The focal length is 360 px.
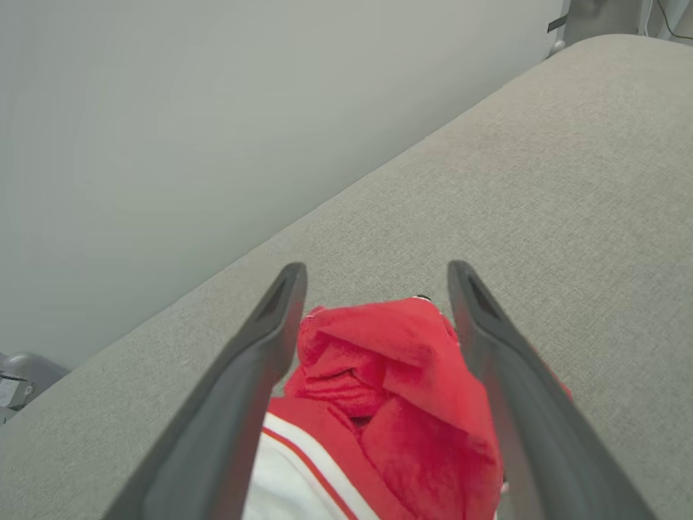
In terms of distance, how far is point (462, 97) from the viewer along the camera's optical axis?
2.290ft

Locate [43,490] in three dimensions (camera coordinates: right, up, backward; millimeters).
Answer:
(-240, -183, -281)

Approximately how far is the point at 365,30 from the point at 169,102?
296 millimetres

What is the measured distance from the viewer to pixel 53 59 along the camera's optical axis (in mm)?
355

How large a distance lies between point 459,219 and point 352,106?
33.7 centimetres

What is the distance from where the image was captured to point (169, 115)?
44.8 cm

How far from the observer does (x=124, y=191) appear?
0.478m

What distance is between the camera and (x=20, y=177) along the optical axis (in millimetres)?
406

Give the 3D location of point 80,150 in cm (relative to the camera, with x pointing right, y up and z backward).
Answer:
(-31.6, 13.0, -42.1)

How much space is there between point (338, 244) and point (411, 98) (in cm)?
41.0

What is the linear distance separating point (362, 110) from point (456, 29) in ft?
0.720

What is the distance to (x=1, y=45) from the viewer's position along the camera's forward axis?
1.073ft

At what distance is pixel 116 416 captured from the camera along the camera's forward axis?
0.996 feet

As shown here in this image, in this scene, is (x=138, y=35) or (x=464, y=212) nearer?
(x=464, y=212)

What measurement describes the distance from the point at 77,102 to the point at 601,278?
54.9cm

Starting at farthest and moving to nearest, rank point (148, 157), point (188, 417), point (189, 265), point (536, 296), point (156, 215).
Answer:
point (189, 265) > point (156, 215) > point (148, 157) > point (536, 296) > point (188, 417)

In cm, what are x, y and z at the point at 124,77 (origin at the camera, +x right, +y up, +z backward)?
(-25.2, 20.7, -39.7)

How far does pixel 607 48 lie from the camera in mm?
493

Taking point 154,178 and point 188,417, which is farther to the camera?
point 154,178

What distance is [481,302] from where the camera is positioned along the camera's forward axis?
86 mm

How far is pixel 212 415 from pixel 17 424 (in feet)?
1.385

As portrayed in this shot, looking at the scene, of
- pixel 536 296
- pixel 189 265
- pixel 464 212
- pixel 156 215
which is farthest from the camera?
pixel 189 265

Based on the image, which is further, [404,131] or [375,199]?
[404,131]
